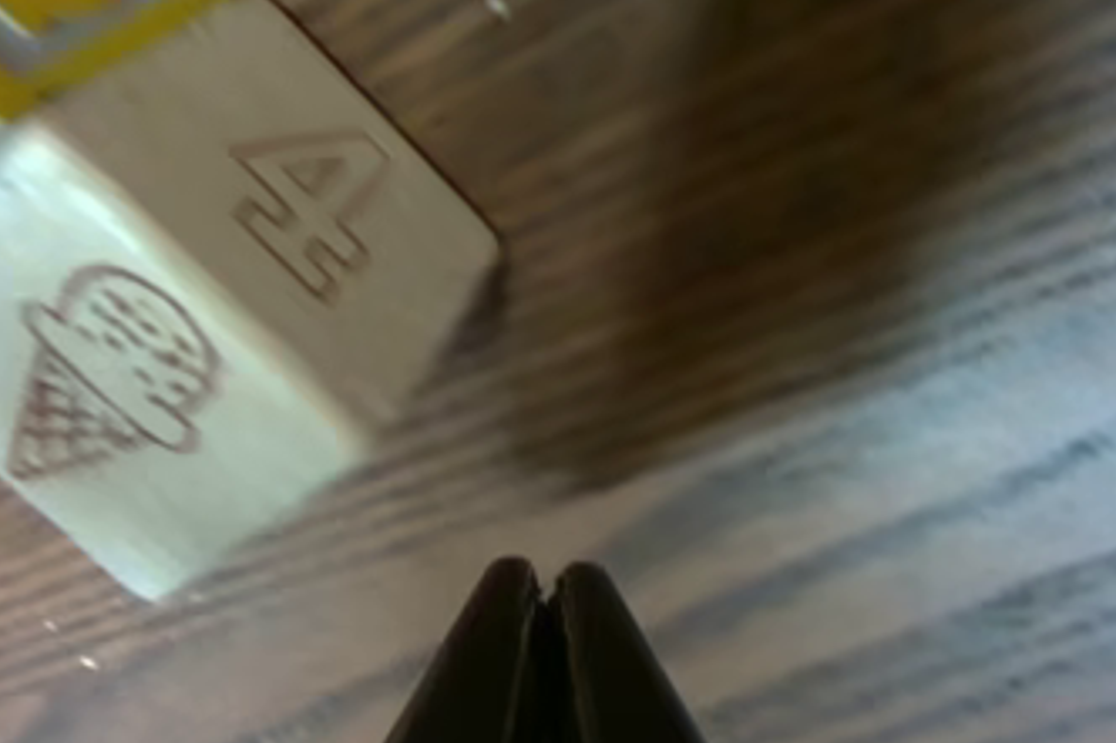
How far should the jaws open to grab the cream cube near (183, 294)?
About 40mm.
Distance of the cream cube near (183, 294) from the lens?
About 71mm.
